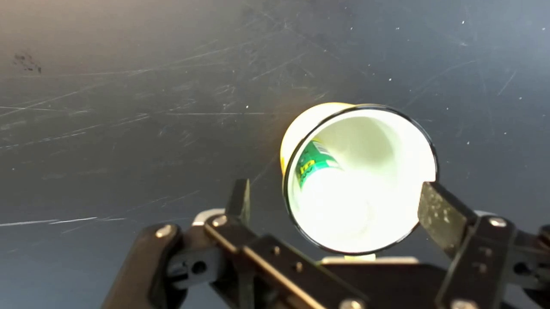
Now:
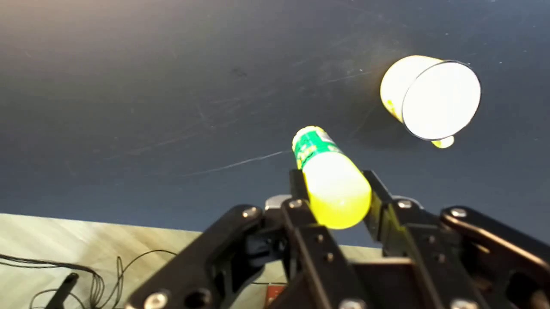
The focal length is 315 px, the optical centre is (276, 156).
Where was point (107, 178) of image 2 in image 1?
out of view
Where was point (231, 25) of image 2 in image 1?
out of view
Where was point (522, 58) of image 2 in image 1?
[501, 144]
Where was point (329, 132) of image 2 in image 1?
[185, 201]
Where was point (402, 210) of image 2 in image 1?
on the gripper
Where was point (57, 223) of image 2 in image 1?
out of view
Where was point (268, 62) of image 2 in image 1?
[84, 57]
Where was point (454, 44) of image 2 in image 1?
[400, 99]
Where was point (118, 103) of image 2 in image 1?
out of view
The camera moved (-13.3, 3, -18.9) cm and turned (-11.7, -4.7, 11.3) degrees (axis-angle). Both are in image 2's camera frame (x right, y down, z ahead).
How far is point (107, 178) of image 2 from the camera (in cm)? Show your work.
In image 1: out of view, so can't triangulate
Depth ≈ 48.7 cm
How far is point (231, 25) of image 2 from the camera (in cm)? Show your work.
In image 1: out of view, so can't triangulate
Depth ≈ 40.1 cm
